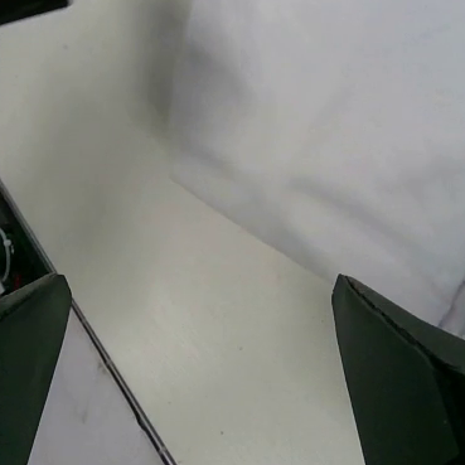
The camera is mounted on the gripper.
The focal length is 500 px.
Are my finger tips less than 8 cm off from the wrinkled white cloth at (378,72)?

No.

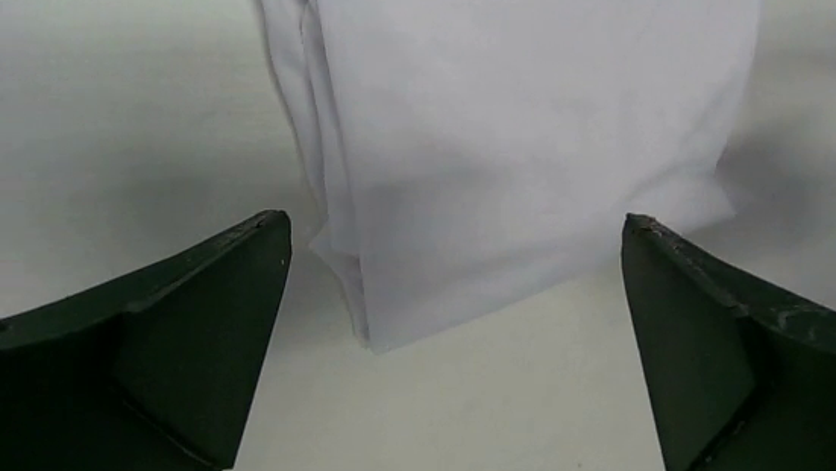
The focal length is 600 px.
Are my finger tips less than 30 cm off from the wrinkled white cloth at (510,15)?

Yes.

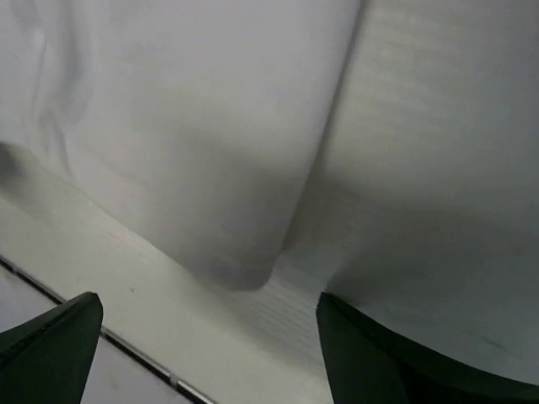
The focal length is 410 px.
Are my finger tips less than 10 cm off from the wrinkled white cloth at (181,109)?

Yes.

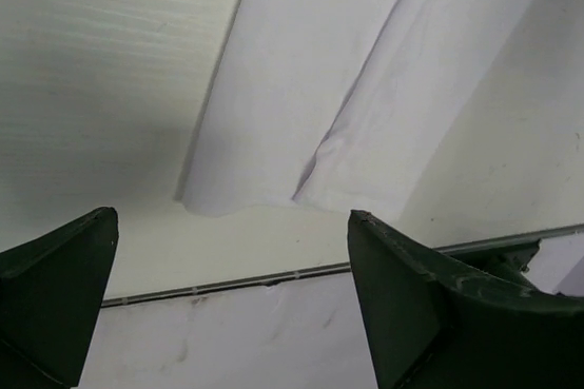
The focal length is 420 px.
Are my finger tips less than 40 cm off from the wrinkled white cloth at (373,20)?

Yes.

